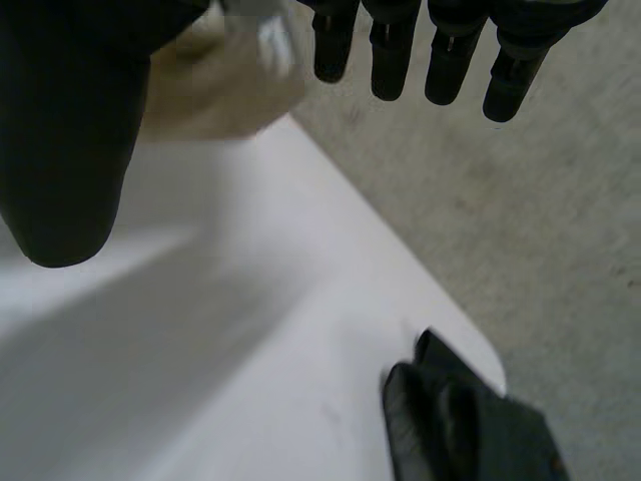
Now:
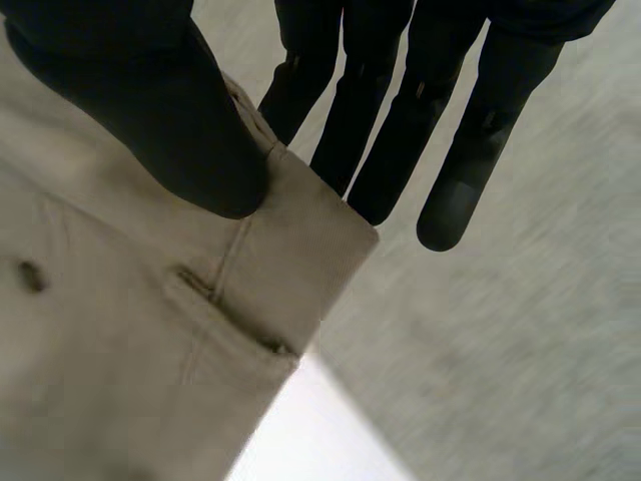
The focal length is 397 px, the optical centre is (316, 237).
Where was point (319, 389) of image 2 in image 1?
[352, 206]
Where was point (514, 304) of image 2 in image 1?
[562, 105]
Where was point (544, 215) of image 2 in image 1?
out of view
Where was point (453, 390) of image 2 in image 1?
[486, 201]
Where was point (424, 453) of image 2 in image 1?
[454, 262]
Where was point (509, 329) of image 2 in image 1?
[552, 133]
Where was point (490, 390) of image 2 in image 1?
[525, 199]
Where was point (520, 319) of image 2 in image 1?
[566, 121]
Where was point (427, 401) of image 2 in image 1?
[459, 214]
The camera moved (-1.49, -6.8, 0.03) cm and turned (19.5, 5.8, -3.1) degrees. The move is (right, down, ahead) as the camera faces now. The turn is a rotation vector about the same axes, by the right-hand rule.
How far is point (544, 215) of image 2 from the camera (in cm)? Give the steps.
Match in image 1: out of view, so can't triangulate
Estimated depth ≈ 55.7 cm
